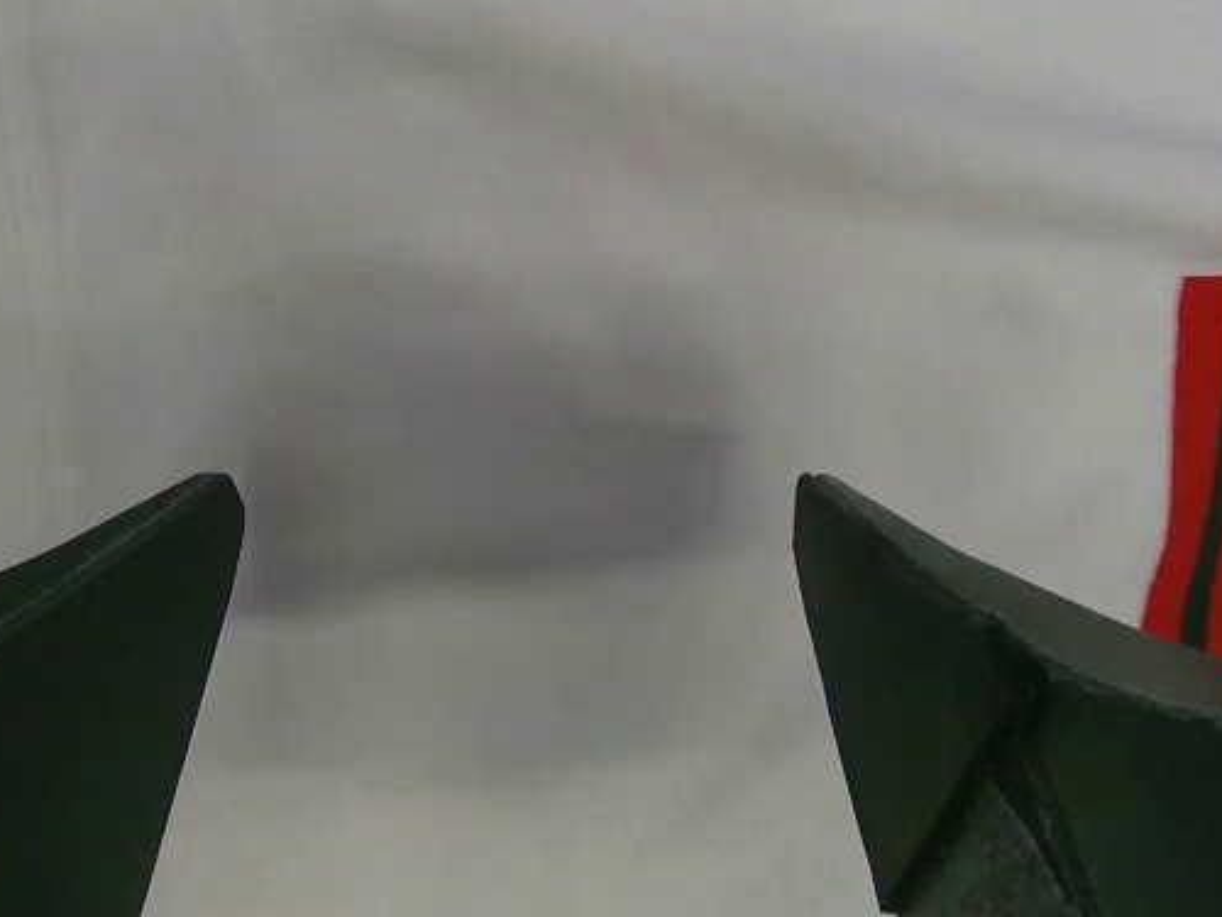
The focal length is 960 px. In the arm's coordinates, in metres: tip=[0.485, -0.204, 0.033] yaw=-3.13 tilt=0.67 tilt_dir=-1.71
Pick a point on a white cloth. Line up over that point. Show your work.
White cloth: at (514, 152)
Going straight down, the gripper lands at: (506, 465)
Gap right in the image ≈ 0.002 m
Gap up in the image ≈ 0.052 m
Image right, in the arm's axes = (cos(yaw), sin(yaw)) = (cos(-3.13), sin(-3.13)) = (-1.000, -0.012)
Image up, in the arm's axes = (-sin(yaw), cos(yaw)) = (0.012, -1.000)
Move = gap right · image right + gap up · image up = 0.002 · (-1.000, -0.012) + 0.052 · (0.012, -1.000) = (-0.001, -0.052) m
Target = tip + move = (0.485, -0.204) + (-0.001, -0.052) = (0.484, -0.256) m
Length of the move = √((-0.001)² + (-0.052)²) = 0.052 m
Already lined up (within 0.02 m)? 0.052 ≥ 0.02, so no
